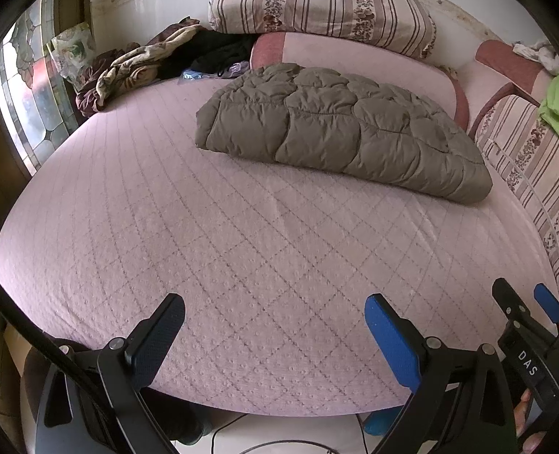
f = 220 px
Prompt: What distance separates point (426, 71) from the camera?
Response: Its depth is about 50.4 cm.

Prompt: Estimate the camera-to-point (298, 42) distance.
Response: The camera is 51.4 cm from point (298, 42).

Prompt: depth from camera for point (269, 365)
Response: Somewhere near 16.1 cm.

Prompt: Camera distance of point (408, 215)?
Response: It's about 28.8 cm away.

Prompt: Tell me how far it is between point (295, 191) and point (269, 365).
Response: Roughly 21.5 cm.

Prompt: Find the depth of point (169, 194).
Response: Close to 27.1 cm.

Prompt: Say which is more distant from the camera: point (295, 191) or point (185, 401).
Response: The more distant is point (295, 191).

